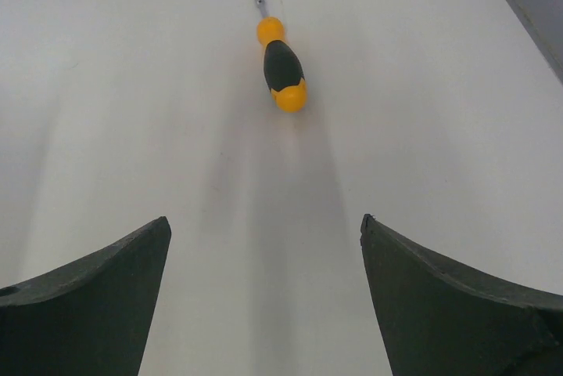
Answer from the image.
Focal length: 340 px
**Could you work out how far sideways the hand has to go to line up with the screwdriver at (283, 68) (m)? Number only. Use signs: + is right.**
0.014

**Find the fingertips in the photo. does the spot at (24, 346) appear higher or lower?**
lower

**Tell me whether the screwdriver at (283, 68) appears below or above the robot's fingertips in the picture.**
above

